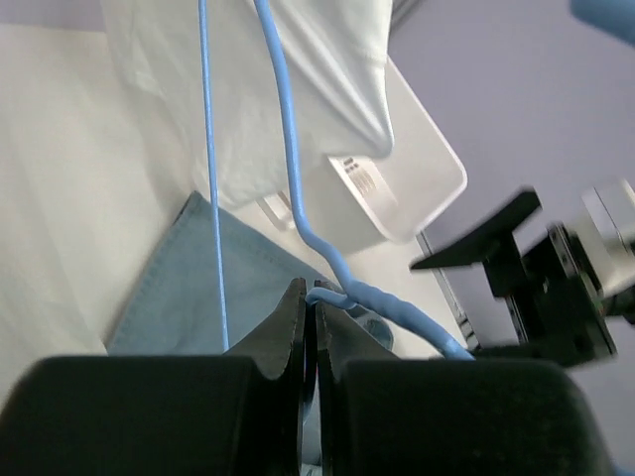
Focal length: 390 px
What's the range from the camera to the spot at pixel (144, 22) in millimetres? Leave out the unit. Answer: 366
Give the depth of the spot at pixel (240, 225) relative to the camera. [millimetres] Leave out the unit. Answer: 585
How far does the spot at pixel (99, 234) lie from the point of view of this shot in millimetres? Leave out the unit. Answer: 476
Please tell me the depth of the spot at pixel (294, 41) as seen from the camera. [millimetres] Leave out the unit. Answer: 285
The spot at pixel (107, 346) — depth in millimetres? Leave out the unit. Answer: 436
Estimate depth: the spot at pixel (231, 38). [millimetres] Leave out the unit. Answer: 346
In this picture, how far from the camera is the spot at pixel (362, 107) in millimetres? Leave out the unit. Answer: 299
